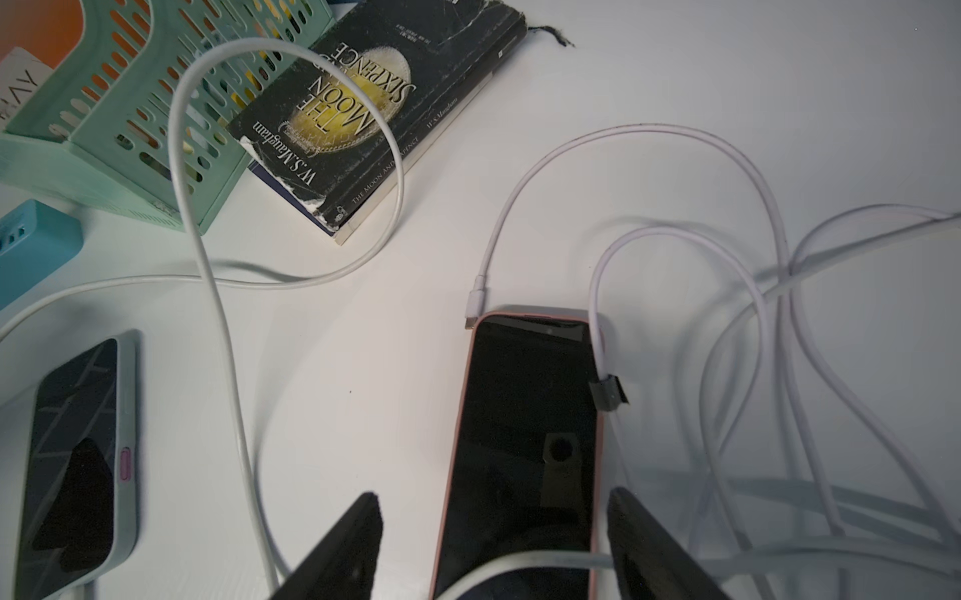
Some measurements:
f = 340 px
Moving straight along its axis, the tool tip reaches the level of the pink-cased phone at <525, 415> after 2.9 inches.
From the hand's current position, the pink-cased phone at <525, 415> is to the right.
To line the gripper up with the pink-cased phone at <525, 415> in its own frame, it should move 0.8 inches right and 1.5 inches down.
